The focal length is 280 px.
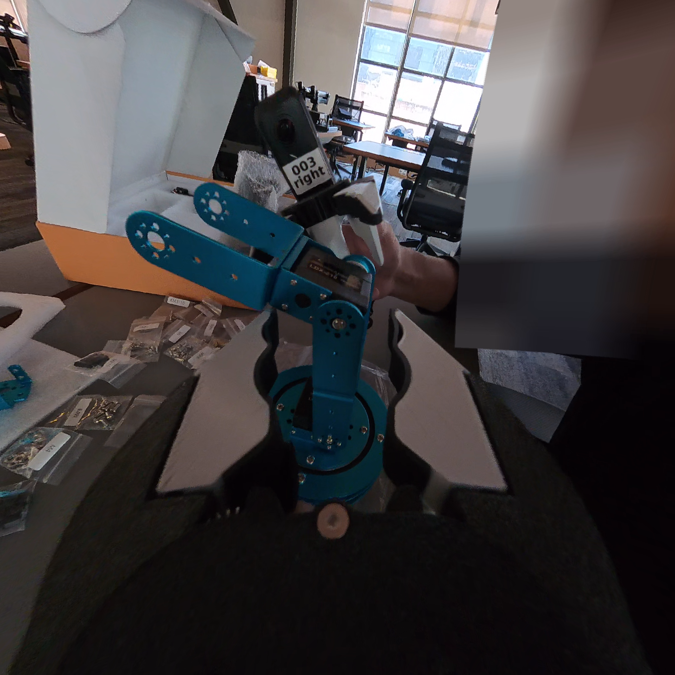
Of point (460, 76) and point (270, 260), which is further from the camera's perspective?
point (460, 76)

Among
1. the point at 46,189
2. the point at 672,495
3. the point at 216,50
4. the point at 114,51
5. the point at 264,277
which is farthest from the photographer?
the point at 216,50

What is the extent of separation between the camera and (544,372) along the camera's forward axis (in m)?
1.69

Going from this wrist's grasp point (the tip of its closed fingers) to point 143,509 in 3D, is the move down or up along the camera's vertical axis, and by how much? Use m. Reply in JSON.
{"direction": "down", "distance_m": 0.049}

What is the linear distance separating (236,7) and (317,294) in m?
7.05

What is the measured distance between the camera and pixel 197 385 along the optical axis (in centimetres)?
8.7

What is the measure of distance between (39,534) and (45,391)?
139mm

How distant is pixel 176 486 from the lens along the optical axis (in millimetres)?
61

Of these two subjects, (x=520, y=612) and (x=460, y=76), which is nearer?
(x=520, y=612)

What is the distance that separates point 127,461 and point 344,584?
5.5 cm

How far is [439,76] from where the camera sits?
15.470ft

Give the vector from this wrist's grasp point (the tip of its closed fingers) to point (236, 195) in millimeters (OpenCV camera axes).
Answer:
(-55, -63, 2)

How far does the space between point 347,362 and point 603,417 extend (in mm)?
291

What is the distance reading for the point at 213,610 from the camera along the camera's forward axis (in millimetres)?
41

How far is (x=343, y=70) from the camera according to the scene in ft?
16.24

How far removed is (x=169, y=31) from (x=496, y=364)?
182.2 centimetres

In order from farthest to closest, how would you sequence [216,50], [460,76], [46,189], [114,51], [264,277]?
[460,76] > [216,50] > [46,189] > [114,51] > [264,277]

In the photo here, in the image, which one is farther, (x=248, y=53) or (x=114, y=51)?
(x=248, y=53)

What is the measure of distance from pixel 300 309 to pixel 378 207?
0.08m

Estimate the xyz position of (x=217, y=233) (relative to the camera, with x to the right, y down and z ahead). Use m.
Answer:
(-0.206, -0.177, 0.484)

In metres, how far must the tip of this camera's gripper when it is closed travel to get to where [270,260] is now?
0.05

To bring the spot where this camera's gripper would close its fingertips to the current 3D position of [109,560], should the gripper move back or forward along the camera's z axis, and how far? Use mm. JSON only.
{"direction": "back", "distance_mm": 103}

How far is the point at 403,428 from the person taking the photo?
2.91 inches

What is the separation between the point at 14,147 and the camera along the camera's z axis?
2.84m

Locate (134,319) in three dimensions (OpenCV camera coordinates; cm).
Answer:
(-27.3, -2.4, 38.1)

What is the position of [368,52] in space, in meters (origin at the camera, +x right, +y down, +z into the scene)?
(0.534, -4.833, 4.809)

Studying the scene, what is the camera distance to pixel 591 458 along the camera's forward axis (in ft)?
0.91
